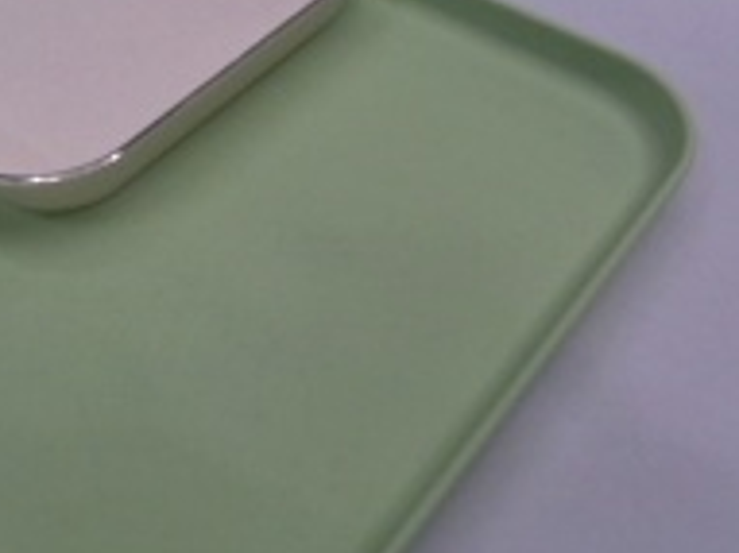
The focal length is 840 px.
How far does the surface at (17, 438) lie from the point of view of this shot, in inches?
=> approx. 7.1 inches
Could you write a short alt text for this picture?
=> Close-up of a rounded corner of a green tray, with a shiny metal-edged object resting on it.
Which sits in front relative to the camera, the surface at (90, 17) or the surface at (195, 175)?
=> the surface at (195, 175)
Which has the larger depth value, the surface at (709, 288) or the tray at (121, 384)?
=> the surface at (709, 288)
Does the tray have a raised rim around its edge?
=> Yes, the tray has a raised rim running along its edge.
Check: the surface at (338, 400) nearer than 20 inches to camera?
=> yes
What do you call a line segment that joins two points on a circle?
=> A line segment joining two points on a circle is called a chord.
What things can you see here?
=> I can see a green tray, part of a shiny metal-edged object, and a pale purplish-grey surface underneath.
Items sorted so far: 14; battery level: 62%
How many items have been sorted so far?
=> 14 items
